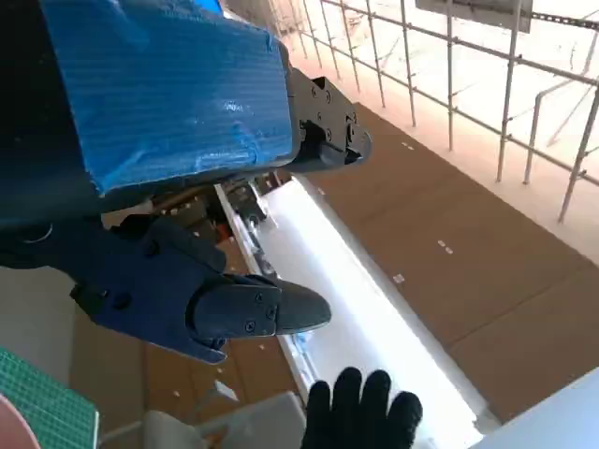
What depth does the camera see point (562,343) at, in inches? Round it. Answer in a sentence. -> In this image, the depth of point (562,343) is roughly 64in.
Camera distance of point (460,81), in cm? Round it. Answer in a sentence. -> In camera coordinates, point (460,81) has a depth of 307cm.
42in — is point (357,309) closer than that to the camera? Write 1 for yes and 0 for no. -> 0
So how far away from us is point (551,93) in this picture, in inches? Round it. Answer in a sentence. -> The depth of point (551,93) is 101in.
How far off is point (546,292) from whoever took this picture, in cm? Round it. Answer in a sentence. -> In camera coordinates, point (546,292) has a depth of 180cm.
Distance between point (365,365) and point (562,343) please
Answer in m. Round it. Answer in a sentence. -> The estimated distance from point (562,343) to point (365,365) is 0.98m.
